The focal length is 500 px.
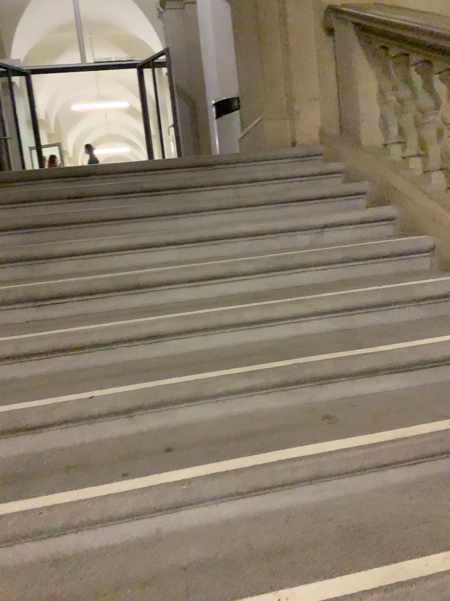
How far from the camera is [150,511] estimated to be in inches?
51.7

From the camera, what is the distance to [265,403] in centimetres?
166

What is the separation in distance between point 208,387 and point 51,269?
1065 millimetres

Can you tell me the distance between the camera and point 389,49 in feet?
9.20

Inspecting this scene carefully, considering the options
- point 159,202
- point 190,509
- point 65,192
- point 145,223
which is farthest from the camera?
point 65,192

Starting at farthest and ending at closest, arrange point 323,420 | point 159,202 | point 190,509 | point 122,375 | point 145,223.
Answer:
point 159,202, point 145,223, point 122,375, point 323,420, point 190,509

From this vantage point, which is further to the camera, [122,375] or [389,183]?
[389,183]

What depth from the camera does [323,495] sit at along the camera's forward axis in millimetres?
1371

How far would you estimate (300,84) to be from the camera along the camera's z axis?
3.51 m

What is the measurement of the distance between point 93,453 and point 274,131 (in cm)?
286

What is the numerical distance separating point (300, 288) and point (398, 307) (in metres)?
0.41

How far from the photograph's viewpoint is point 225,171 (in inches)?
127

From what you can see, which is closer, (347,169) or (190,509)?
(190,509)

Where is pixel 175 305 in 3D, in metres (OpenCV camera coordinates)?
(-0.20, 0.05, 2.06)

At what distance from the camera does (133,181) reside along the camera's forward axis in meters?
3.12

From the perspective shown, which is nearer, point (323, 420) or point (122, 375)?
point (323, 420)

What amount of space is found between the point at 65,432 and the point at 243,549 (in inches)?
25.6

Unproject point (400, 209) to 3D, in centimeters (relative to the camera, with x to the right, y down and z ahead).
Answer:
(93, -45, 263)

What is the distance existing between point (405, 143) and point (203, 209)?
1.17 m

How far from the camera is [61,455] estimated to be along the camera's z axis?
146cm

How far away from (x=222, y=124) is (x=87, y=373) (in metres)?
3.65

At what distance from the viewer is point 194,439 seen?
1506 mm

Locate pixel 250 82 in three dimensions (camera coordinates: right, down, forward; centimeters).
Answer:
(20, -159, 375)
